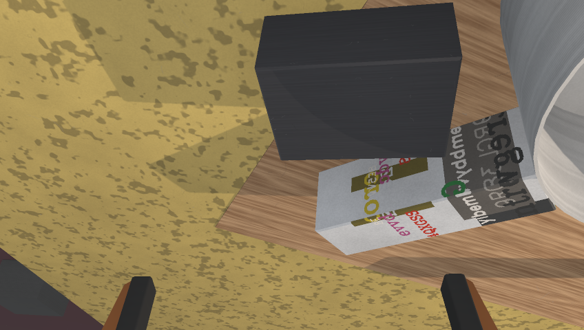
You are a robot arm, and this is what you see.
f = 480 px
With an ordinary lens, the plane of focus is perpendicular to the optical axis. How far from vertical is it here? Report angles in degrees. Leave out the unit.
36

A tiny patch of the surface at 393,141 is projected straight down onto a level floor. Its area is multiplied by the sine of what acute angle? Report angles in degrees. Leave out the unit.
90

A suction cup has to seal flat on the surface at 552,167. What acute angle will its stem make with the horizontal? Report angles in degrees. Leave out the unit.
1

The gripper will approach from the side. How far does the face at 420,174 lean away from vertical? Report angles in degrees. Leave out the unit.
0

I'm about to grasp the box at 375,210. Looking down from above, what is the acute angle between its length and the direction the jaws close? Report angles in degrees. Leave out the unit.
35

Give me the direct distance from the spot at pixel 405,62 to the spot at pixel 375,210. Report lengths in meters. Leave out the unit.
0.08

